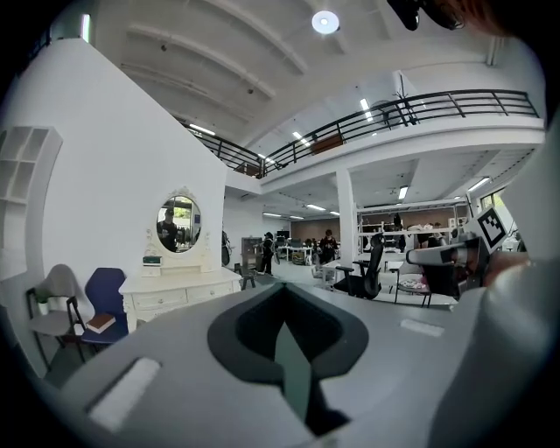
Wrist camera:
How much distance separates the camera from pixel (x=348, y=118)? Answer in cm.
240.2 cm

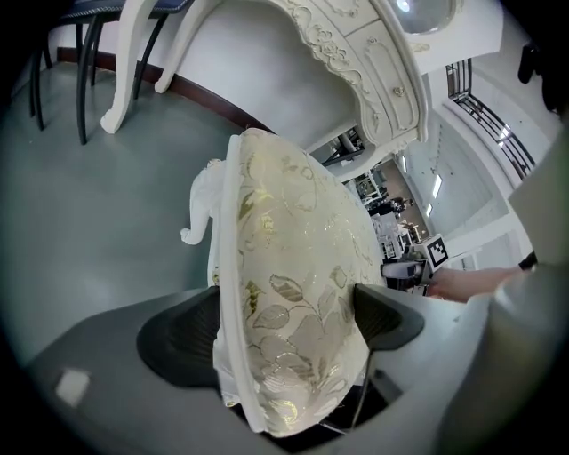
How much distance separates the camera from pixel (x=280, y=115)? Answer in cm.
65.8 cm

